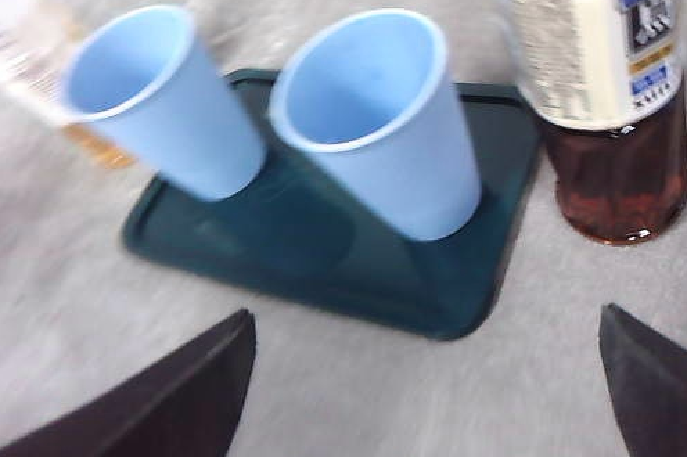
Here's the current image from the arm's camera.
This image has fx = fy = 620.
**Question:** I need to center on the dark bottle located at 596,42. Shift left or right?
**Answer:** right

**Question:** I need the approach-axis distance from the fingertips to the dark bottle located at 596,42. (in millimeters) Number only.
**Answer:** 108

